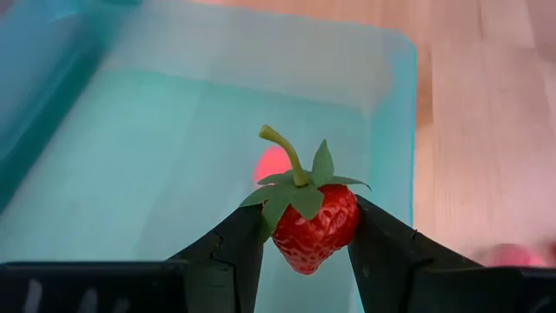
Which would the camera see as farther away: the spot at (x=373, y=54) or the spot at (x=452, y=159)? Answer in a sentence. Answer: Between the spot at (x=373, y=54) and the spot at (x=452, y=159), the more distant from the lens is the spot at (x=373, y=54).
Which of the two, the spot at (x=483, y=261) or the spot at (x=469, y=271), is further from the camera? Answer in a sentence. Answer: Between the spot at (x=469, y=271) and the spot at (x=483, y=261), the one that lies farther from the camera is the spot at (x=483, y=261).
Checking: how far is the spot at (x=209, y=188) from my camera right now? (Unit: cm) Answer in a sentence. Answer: The camera is separated from the spot at (x=209, y=188) by 19.6 centimeters.
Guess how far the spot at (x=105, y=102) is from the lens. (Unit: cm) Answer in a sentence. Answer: The spot at (x=105, y=102) lies at roughly 22.8 centimeters from the camera.
